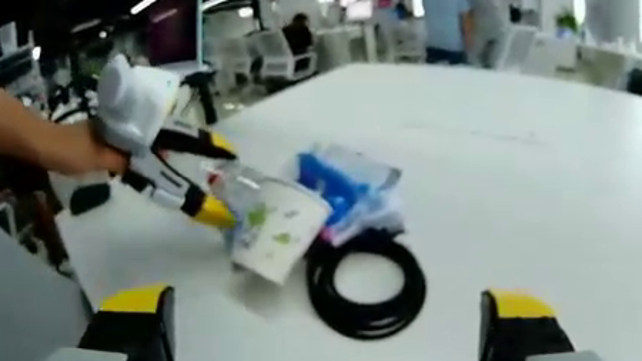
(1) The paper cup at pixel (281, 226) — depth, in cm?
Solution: Approximately 24.7 cm.
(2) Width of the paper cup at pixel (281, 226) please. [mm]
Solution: About 61 mm across.
